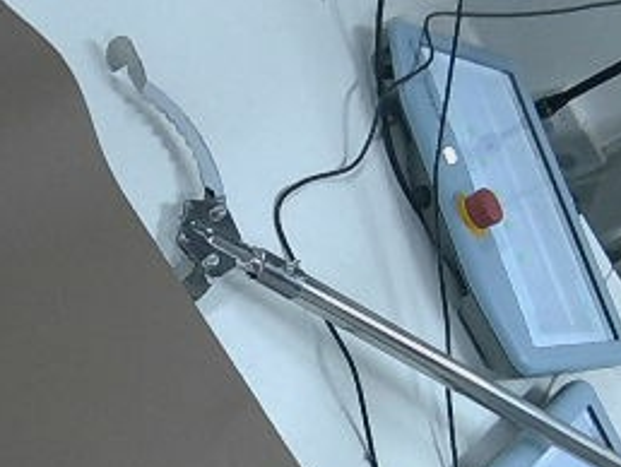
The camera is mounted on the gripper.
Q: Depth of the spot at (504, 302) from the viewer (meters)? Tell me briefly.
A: 0.830 m or so.
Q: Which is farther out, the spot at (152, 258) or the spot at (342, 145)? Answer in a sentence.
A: I'd go with the spot at (342, 145).
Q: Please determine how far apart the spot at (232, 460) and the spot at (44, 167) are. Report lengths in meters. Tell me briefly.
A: About 0.136 m apart.
